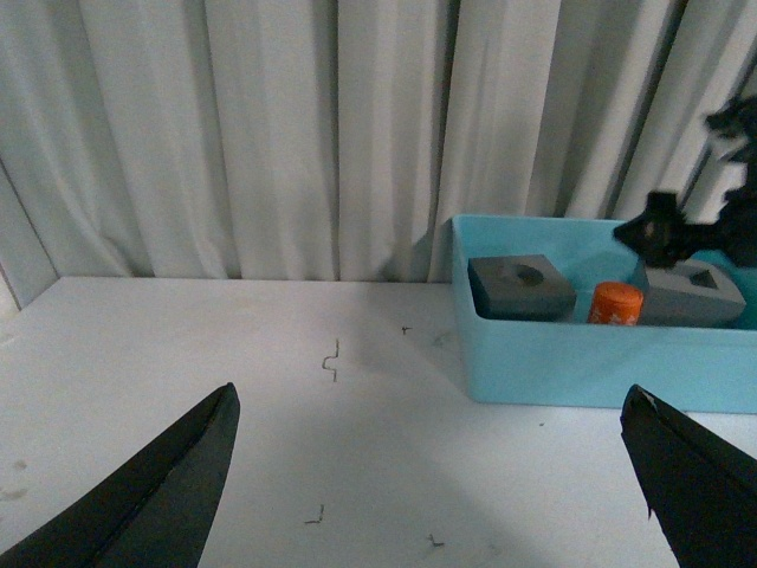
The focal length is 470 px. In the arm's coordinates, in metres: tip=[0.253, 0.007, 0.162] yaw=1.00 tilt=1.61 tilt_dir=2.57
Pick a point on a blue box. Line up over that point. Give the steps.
Blue box: at (571, 363)
Going straight down, the gripper lands: below the image
Error right in the image ≈ 0.174 m
Error up in the image ≈ 0.262 m
Image right, in the arm's axes = (cos(yaw), sin(yaw)) = (cos(1.00), sin(1.00)) = (0.540, 0.841)
Image up, in the arm's axes = (-sin(yaw), cos(yaw)) = (-0.841, 0.540)
Move = error right · image right + error up · image up = 0.174 · (0.540, 0.841) + 0.262 · (-0.841, 0.540) = (-0.126, 0.288) m
Target = tip + move = (0.253, 0.007) + (-0.126, 0.288) = (0.127, 0.295) m
Length of the move = √((-0.126)² + 0.288²) = 0.314 m
Lined up already (within 0.02 m)? 0.314 ≥ 0.02, so no
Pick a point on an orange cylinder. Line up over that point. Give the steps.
Orange cylinder: at (616, 302)
Going straight down, the gripper lands: below the image
Error right in the image ≈ 0.227 m
Error up in the image ≈ 0.311 m
Image right, in the arm's axes = (cos(yaw), sin(yaw)) = (cos(1.00), sin(1.00)) = (0.540, 0.841)
Image up, in the arm's axes = (-sin(yaw), cos(yaw)) = (-0.841, 0.540)
Move = error right · image right + error up · image up = 0.227 · (0.540, 0.841) + 0.311 · (-0.841, 0.540) = (-0.139, 0.359) m
Target = tip + move = (0.253, 0.007) + (-0.139, 0.359) = (0.114, 0.366) m
Length of the move = √((-0.139)² + 0.359²) = 0.385 m
Lined up already (within 0.02 m)? 0.385 ≥ 0.02, so no
